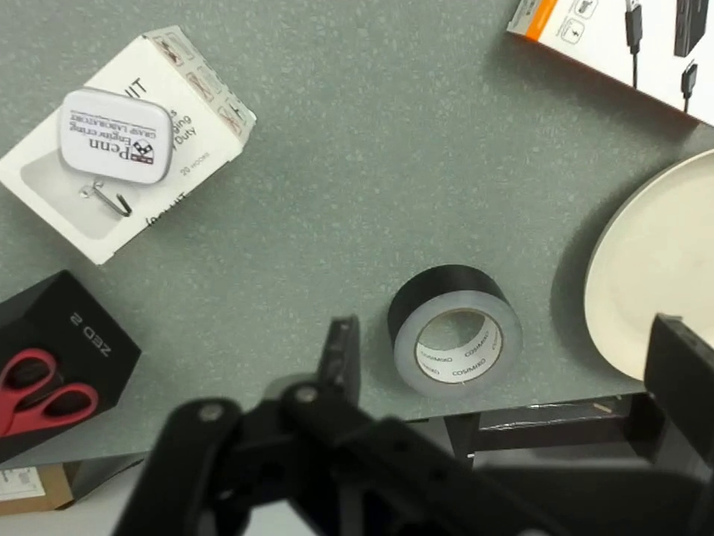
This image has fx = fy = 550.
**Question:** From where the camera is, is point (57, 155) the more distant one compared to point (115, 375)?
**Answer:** No.

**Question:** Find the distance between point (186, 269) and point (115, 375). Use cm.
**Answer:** Roughly 10.9 cm.

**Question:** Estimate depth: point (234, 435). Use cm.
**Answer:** Roughly 10.7 cm.

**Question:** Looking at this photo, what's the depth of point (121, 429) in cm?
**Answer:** Roughly 57.0 cm.

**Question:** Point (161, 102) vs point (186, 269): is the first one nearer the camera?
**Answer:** Yes.

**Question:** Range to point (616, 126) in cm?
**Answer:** Roughly 45.3 cm.

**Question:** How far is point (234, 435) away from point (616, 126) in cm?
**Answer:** Roughly 45.1 cm.

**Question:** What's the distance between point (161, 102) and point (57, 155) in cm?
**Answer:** Roughly 7.3 cm.

